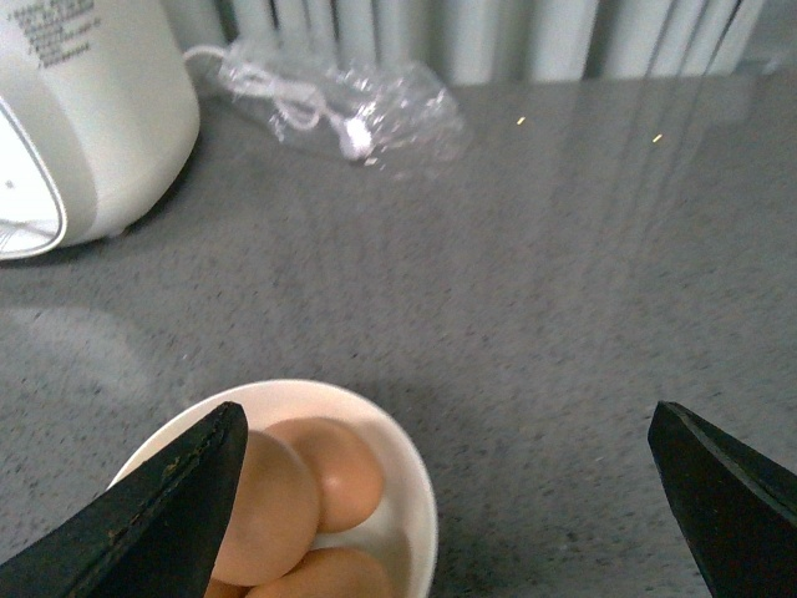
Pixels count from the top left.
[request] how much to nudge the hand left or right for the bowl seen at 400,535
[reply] left by 0.3 in
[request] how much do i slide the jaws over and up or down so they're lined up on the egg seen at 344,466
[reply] left by 1.1 in, then down by 3.0 in
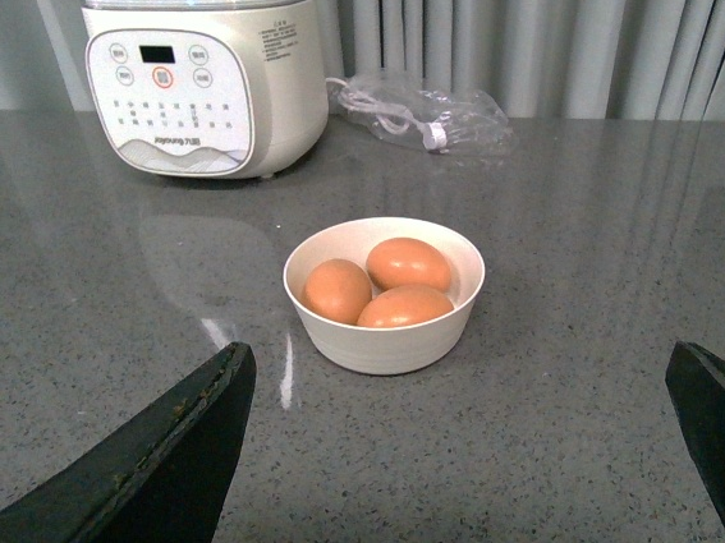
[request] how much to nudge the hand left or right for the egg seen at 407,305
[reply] left by 0.4 in
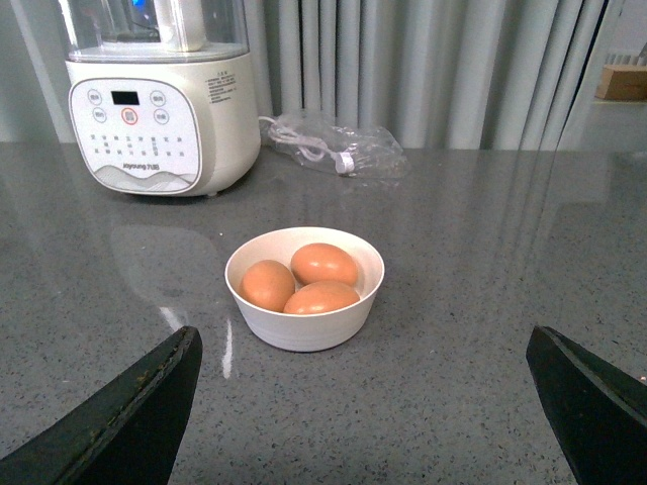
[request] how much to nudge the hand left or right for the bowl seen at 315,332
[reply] left by 0.6 in
